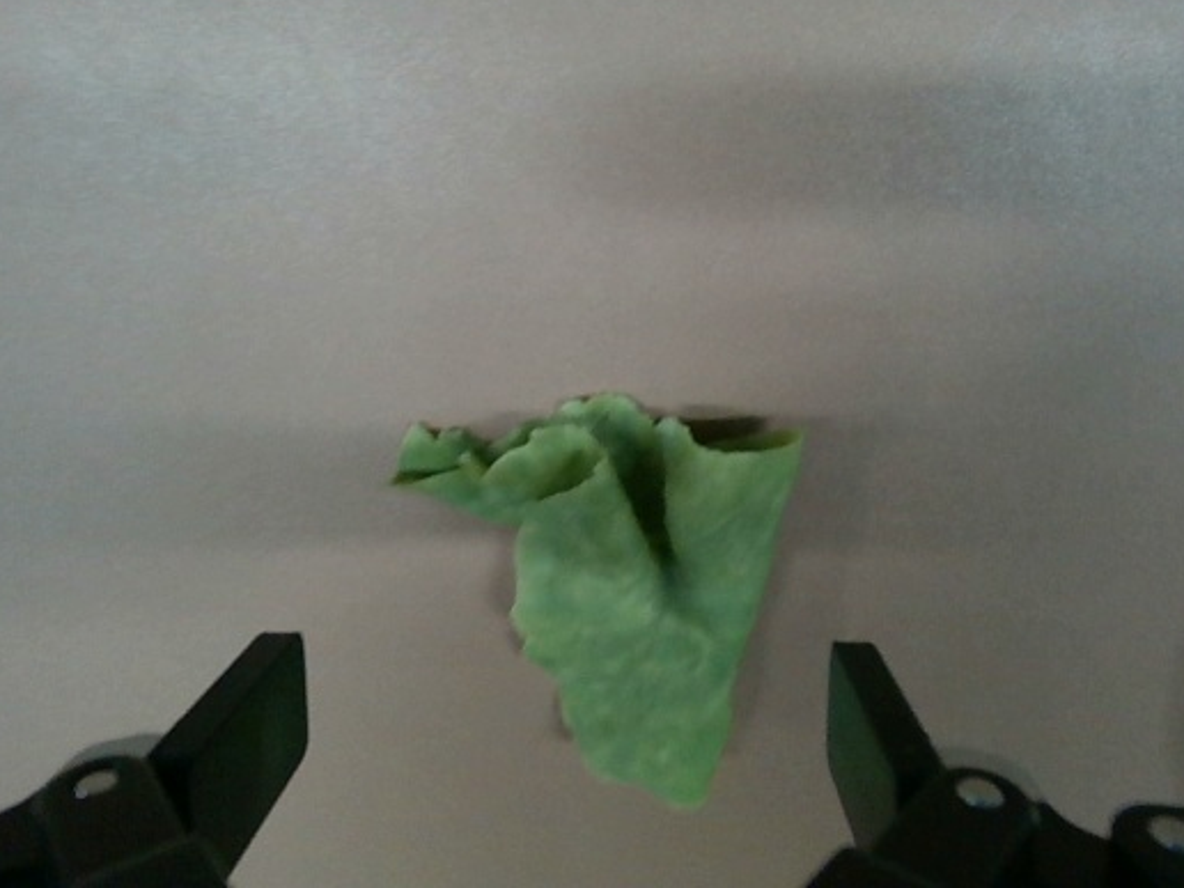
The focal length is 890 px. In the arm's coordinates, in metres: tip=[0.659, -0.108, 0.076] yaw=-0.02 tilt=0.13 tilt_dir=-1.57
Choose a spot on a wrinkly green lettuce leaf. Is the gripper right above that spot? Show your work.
Wrinkly green lettuce leaf: pixel (645, 526)
Going straight down, the gripper lands at: (582, 539)
Gap right in the picture ≈ 0.016 m
Gap up in the picture ≈ 0.000 m
Picture right, in the arm's axes = (cos(yaw), sin(yaw)) = (cos(-0.02), sin(-0.02)) = (1.000, -0.020)
Picture up, in the arm's axes = (-sin(yaw), cos(yaw)) = (0.020, 1.000)
Move = gap right * picture right + gap up * picture up = 0.016 * (1.000, -0.020) + 0.000 * (0.020, 1.000) = (0.016, 0.000) m
Target = tip + move = (0.659, -0.108) + (0.016, 0.000) = (0.675, -0.108) m
Length of the move = sqrt(0.016^2 + 0.000^2) = 0.016 m
Lined up (within 0.02 m)? 0.016 < 0.02, so yes
